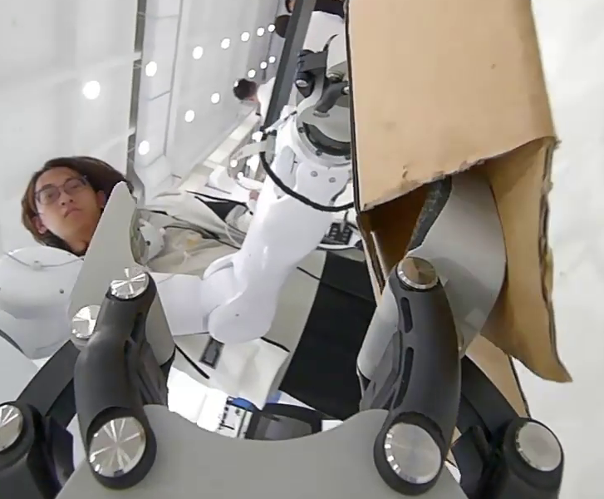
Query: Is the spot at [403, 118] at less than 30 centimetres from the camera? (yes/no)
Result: yes
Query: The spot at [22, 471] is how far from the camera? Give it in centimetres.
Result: It's roughly 7.3 centimetres from the lens.
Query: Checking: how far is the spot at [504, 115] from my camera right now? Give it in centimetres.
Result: Roughly 8.4 centimetres.
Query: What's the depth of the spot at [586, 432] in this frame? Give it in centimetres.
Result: Estimated at 28.7 centimetres.
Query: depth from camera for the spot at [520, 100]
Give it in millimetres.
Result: It's roughly 80 millimetres from the lens.
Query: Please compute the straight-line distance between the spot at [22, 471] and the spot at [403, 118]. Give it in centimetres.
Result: Around 12.2 centimetres, point to point.
